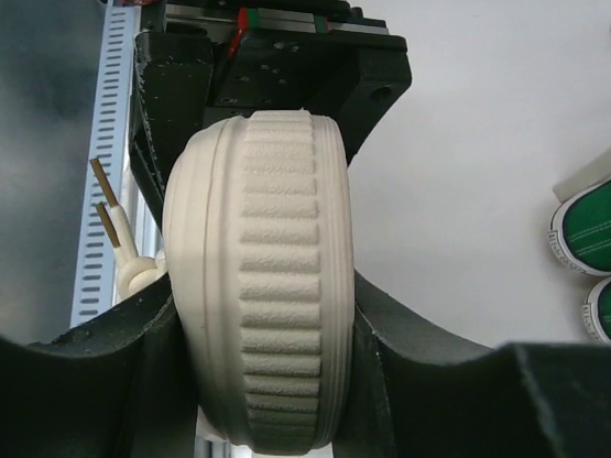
**Question:** How far is the fingertip position from the striped sneaker @ 603,309 in millimetres?
**Answer:** 313 mm

